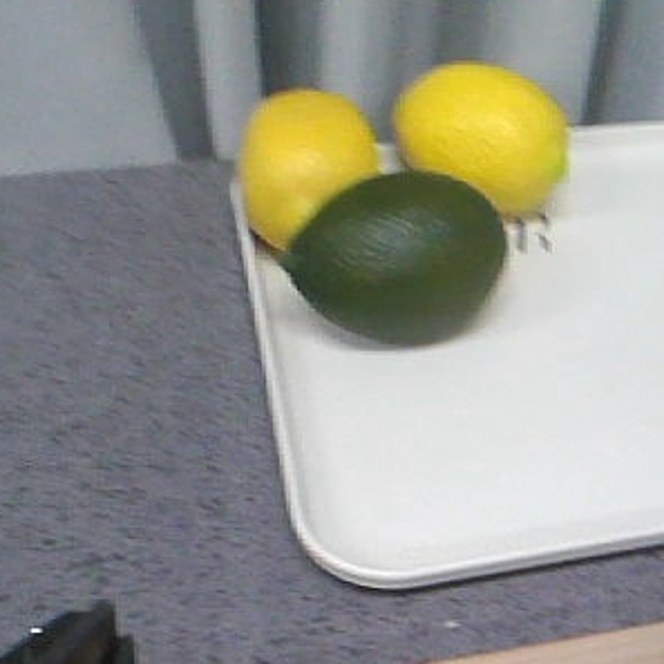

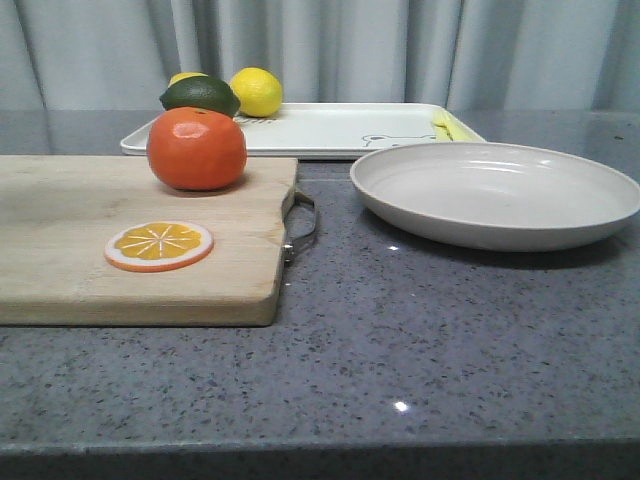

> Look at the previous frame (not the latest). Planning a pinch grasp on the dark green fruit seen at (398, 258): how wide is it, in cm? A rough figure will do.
8 cm
